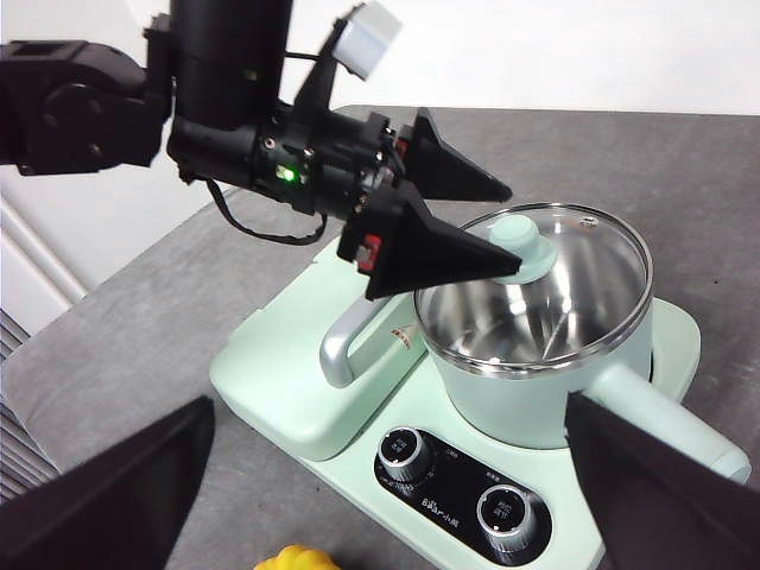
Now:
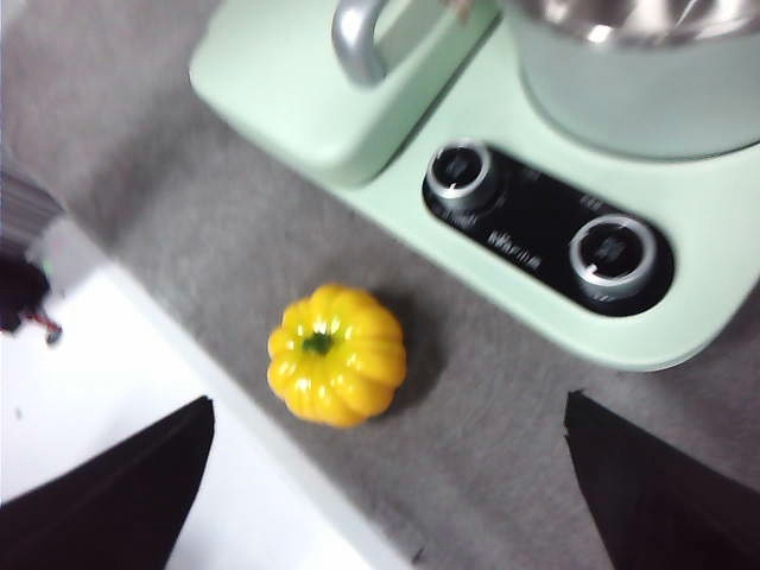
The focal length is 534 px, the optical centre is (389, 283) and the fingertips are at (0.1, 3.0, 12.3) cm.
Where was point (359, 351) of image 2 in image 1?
out of view
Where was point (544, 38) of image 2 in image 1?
[451, 366]
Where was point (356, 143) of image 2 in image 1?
[328, 425]
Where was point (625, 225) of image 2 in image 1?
[509, 490]
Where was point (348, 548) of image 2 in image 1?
out of view
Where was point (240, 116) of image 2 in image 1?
[243, 403]
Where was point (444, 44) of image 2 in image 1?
[394, 362]
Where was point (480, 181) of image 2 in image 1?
[414, 456]
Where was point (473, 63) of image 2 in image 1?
[412, 375]
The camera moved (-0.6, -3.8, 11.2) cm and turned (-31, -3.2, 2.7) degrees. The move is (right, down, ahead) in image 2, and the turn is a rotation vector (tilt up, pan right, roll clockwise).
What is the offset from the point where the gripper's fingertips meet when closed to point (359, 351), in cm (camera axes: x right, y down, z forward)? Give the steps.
Match in image 1: out of view, so can't triangulate
Depth by eye ≈ 28.9 cm
Right of the camera = (x - centre x) * depth / focal length = (359 - 389) * 28.9 / 534 = -1.6 cm
Down from the camera = (y - centre y) * depth / focal length = (351 - 283) * 28.9 / 534 = 3.7 cm
From the fingertips = (right, down, depth) - fingertips = (-1.6, 3.7, 28.9) - (0.1, 3.0, 12.3) = (-1.7, 0.7, 16.6) cm
If I closed now, would that point be between the fingertips? no
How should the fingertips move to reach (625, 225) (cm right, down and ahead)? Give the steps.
Match in image 1: (509, 490)
Lens distortion: small
Corrected for the turn = (509, 490) rotated by (31, 3.2, -2.7) degrees = (537, 185)
Disparity in x = 537 - 625 = -88 px
Pixels from centre = 537 - 389 = 148 px
Depth = (focal length * move right - pixels from centre * move ahead) / disparity = (534 * (-0.6) - 148 * 11.2) / (-88) = (-320.4 - 1657.6) / (-88) = -1978 / (-88) = 22.5 cm
Right of the camera = (x - centre x) * depth / focal length = (625 - 389) * 22.5 / 534 = 9.9 cm
Down from the camera = (y - centre y) * depth / focal length = (225 - 283) * 22.5 / 534 = -2.4 cm
From the fingertips = (right, down, depth) - fingertips = (9.9, -2.4, 22.5) - (0.1, 3.0, 12.3) = (9.8, -5.4, 10.2) cm
If I closed now, would that point be between the fingertips? no
